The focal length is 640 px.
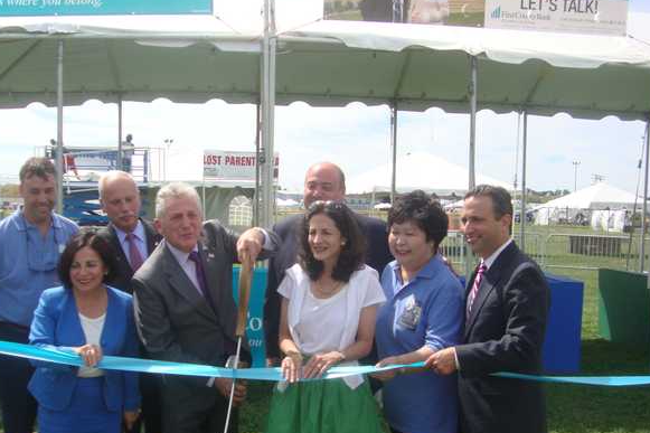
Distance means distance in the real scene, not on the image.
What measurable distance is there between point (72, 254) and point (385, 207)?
2643 centimetres

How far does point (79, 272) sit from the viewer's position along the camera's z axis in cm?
288

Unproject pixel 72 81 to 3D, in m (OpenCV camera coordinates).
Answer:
(-3.36, -1.79, 8.55)

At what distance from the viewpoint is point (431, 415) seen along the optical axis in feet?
8.76

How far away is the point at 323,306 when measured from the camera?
8.84 ft

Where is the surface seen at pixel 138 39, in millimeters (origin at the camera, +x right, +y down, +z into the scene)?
(-1612, -1524, 5563)

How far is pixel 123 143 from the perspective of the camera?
10.0m

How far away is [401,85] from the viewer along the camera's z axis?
8.75 metres

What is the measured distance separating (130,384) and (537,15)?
5.12 m

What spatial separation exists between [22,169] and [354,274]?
1986 millimetres

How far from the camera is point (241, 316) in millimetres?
2865

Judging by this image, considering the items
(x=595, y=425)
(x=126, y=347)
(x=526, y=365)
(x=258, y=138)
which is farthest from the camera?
(x=258, y=138)

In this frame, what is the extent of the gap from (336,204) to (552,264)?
15.7m

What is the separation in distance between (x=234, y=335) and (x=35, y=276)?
1233 millimetres

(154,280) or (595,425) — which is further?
(595,425)

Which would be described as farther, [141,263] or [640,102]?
[640,102]

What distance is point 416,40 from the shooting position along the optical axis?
5732mm

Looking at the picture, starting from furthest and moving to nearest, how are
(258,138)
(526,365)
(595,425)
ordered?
(258,138) > (595,425) > (526,365)

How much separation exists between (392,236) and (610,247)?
58.7 feet

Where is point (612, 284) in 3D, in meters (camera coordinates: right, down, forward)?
(3.98, 0.95, 8.76)

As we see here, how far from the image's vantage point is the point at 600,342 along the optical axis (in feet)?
28.0

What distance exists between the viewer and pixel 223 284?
2.99 metres
